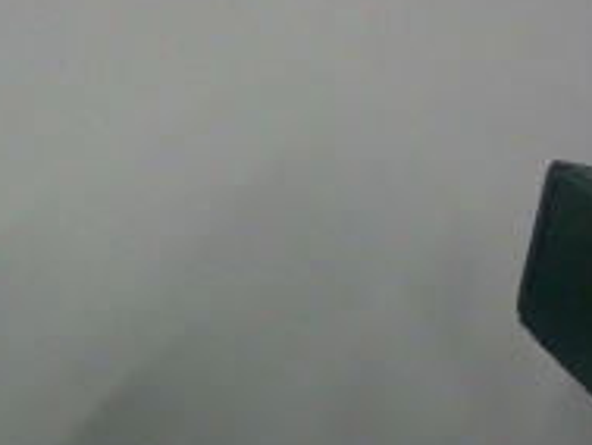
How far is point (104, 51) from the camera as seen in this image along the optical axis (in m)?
0.170

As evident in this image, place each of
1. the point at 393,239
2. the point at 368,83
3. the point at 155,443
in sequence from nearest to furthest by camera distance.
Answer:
1. the point at 155,443
2. the point at 393,239
3. the point at 368,83

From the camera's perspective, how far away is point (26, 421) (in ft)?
0.383

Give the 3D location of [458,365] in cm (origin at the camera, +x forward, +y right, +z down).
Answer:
(12.8, 2.8, 2.5)

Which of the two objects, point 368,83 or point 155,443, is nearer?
point 155,443

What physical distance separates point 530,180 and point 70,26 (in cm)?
11.9

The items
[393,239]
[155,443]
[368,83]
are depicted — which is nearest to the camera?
[155,443]

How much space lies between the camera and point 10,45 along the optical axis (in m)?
0.170

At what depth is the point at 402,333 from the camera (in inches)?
5.14

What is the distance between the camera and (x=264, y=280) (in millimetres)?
135

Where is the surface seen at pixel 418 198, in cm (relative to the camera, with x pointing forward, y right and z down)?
(14.7, 2.4, -0.5)

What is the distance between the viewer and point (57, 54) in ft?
0.554

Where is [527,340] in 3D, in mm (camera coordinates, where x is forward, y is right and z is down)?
(131, 41, 21)

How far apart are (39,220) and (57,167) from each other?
15 millimetres

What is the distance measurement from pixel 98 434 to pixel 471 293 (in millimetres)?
74

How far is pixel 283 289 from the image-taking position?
13.4 centimetres

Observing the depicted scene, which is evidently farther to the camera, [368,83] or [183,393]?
[368,83]

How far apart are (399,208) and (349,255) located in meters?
0.016

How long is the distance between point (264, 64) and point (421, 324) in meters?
0.075

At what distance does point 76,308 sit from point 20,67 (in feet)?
0.241

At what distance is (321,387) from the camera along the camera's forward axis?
124mm

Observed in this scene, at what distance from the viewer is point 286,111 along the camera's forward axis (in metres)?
0.160

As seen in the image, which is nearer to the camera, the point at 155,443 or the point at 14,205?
the point at 155,443
